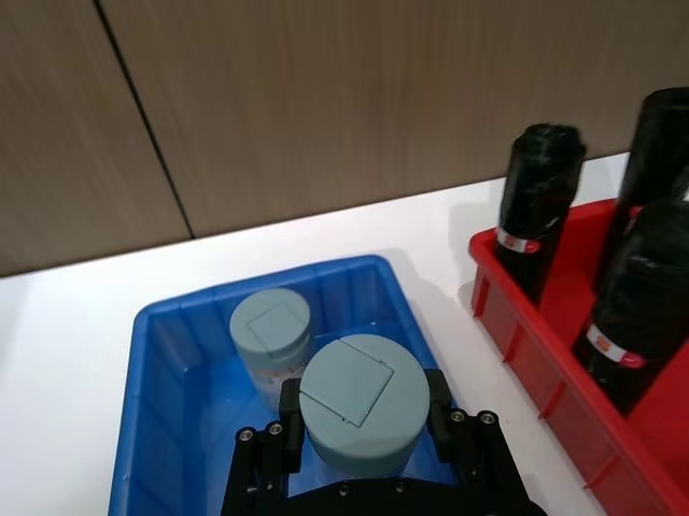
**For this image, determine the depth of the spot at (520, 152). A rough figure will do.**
~24 centimetres.

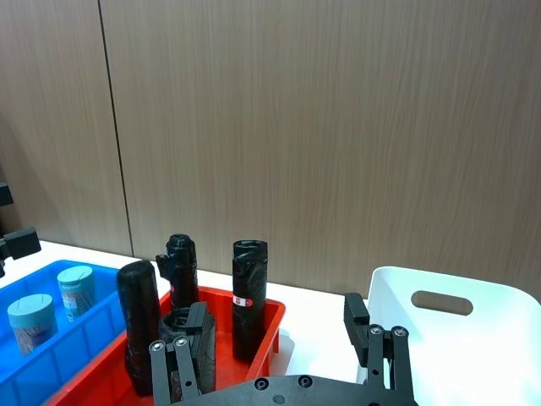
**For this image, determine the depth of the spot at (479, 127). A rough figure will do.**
~47 centimetres.

